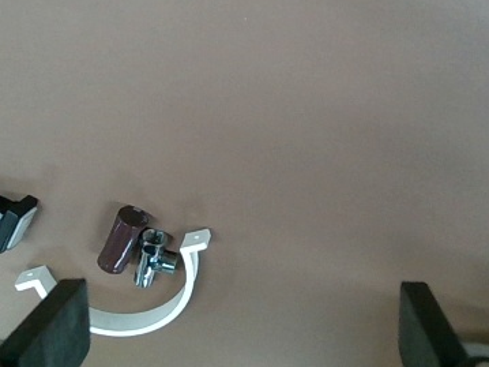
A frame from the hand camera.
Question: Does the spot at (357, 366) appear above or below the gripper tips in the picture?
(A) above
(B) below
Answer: B

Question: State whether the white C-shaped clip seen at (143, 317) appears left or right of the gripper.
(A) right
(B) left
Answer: B

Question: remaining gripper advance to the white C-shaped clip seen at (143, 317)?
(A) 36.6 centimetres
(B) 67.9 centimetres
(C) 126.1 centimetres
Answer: A

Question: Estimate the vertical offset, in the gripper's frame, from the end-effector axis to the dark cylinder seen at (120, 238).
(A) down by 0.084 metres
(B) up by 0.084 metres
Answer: A

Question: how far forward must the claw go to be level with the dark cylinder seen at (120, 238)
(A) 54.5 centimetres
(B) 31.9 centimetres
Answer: B

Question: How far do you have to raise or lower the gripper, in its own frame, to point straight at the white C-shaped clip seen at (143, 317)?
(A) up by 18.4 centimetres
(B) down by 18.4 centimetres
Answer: B

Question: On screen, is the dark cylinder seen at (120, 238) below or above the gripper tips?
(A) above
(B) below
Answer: A

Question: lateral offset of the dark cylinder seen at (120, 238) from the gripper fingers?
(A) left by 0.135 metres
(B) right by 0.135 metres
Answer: A

